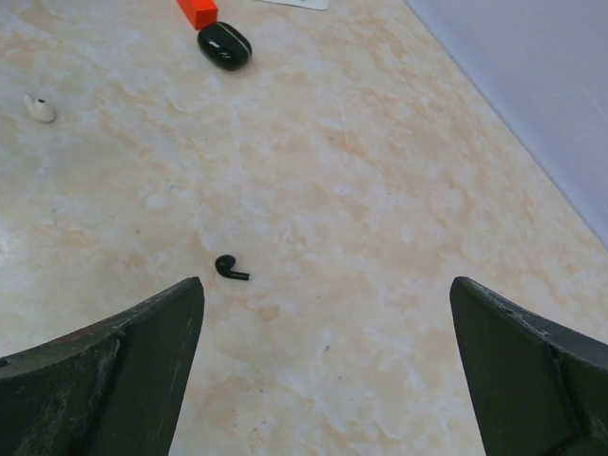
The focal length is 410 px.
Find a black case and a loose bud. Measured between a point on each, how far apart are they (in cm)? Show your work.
Black case: at (222, 45), depth ≈ 41.8 cm
Loose bud: at (40, 106), depth ≈ 33.1 cm
Offset across the image ≈ 15.3 cm
Depth offset = 41.8 - 33.1 = 8.7 cm
Distance = √(offset across the image² + depth offset²) = √(15.3² + 8.7²) = 17.6 cm
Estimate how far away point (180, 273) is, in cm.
33.0
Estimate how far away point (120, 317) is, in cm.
10.1
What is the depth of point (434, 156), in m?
0.493
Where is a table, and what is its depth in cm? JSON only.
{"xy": [392, 171], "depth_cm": 45.8}
